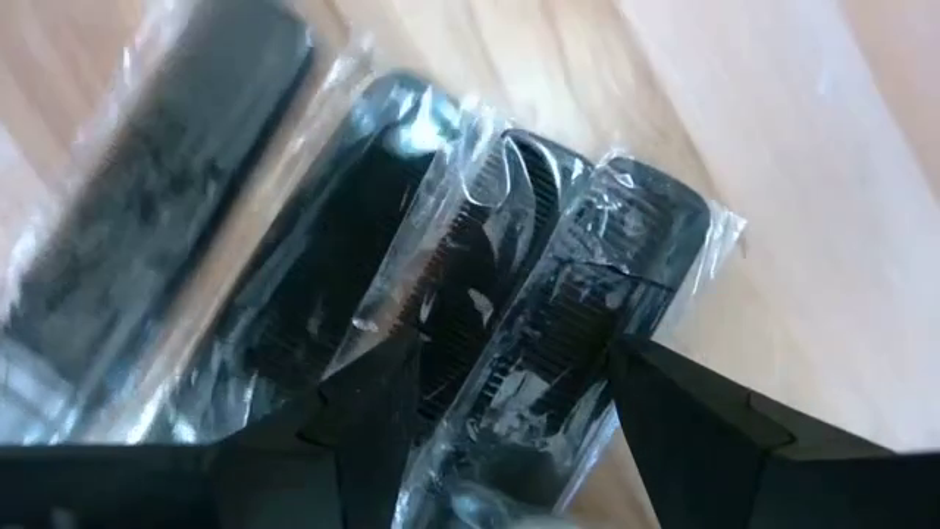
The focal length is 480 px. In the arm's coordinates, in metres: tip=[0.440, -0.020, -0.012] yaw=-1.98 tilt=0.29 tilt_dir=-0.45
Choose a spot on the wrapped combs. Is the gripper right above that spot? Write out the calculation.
Wrapped combs: pixel (589, 318)
Going straight down, the gripper lands at: (517, 347)
Offset right in the picture ≈ 0.015 m
Offset up in the picture ≈ 0.009 m
Picture right, in the arm's axes = (cos(yaw), sin(yaw)) = (cos(-1.98), sin(-1.98)) = (-0.398, -0.917)
Picture up, in the arm's axes = (-sin(yaw), cos(yaw)) = (0.917, -0.398)
Move = offset right · picture right + offset up · picture up = 0.015 · (-0.398, -0.917) + 0.009 · (0.917, -0.398) = (0.002, -0.017) m
Target = tip + move = (0.440, -0.020) + (0.002, -0.017) = (0.442, -0.037) m
Length of the move = √(0.002² + (-0.017)²) = 0.017 m
Lined up (within 0.02 m)? 0.017 < 0.02, so yes
